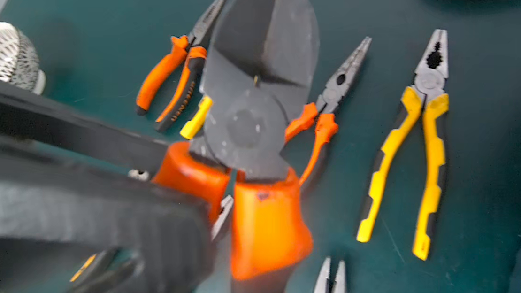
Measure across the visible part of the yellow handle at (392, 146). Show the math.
Physical size ≈ 12.0 cm
Edges: (356, 237), (415, 91)
Apparent size = √((415 − 356)² + (237 − 91)²) = 157 px
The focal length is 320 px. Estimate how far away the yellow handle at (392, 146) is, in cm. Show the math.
Depth = focal length × physical size ÷ apparent size = 320 × 12.0 ÷ 157 = 24.5 cm
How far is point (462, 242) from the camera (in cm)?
23.2
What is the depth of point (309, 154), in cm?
28.7
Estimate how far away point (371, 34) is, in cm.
30.0
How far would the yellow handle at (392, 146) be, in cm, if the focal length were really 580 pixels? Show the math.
Depth = focal length × physical size ÷ apparent size = 580 × 12.0 ÷ 157 = 44.3 cm
